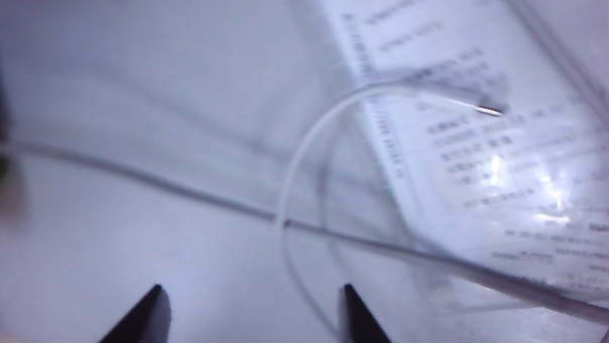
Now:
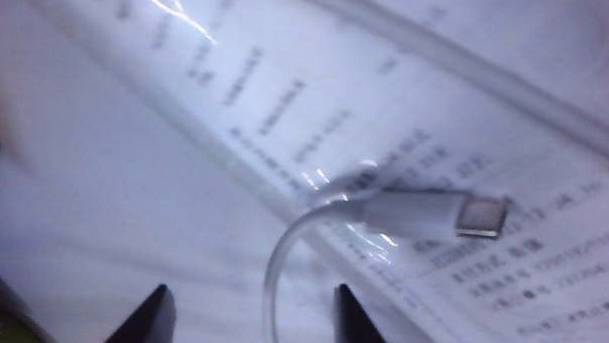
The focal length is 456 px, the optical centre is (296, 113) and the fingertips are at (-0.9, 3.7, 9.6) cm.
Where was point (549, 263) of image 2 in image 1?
[510, 154]
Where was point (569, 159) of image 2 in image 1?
[555, 87]
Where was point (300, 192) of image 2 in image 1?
[368, 74]
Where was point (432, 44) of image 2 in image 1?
out of view
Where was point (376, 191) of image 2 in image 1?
[427, 83]
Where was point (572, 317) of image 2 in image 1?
[505, 197]
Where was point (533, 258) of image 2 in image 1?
[502, 149]
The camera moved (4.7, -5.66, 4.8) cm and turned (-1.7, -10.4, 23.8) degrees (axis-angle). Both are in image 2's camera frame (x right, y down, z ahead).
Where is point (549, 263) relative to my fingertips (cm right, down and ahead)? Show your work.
In image 1: (510, 154)
Lens distortion: small
With the camera's turn undone = (510, 154) rotated by (1.7, 10.4, -23.8) degrees = (615, 26)
Parallax in y = 26 - 263 = -237 px
Pixels from centre = 26 - 113 = -87 px
Depth = (focal length · move down - pixels from centre · move ahead) / parallax = (456 · (-5.66) - (-87) · 4.8) / (-237) = (-2580.96 - (-417.6)) / (-237) = -2163.36 / (-237) = 9.1 cm
Right of the camera = (x - centre x) · depth / focal length = (549 - 296) · 9.1 / 456 = 5.0 cm
Down from the camera = (y - centre y) · depth / focal length = (263 - 113) · 9.1 / 456 = 3.0 cm
From the fingertips = (right, down, depth) - fingertips = (5.0, 3.0, 9.1) - (-0.9, 3.7, 9.6) = (5.9, -0.7, -0.5) cm
Between the fingers? no
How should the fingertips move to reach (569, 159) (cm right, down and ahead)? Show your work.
In image 1: (555, 87)
Lens distortion: small
With the camera's turn undone = (555, 87) rotated by (1.7, 10.4, -23.8) degrees = (636, -65)
Parallax in y = -65 - 159 = -224 px
Pixels from centre = -65 - 113 = -178 px
Depth = (focal length · move down - pixels from centre · move ahead) / parallax = (456 · (-5.66) - (-178) · 4.8) / (-224) = (-2580.96 - (-854.4)) / (-224) = -1726.56 / (-224) = 7.7 cm
Right of the camera = (x - centre x) · depth / focal length = (569 - 296) · 7.7 / 456 = 4.6 cm
Down from the camera = (y - centre y) · depth / focal length = (159 - 113) · 7.7 / 456 = 0.8 cm
From the fingertips = (right, down, depth) - fingertips = (4.6, 0.8, 7.7) - (-0.9, 3.7, 9.6) = (5.5, -2.9, -1.9) cm
Between the fingers? no
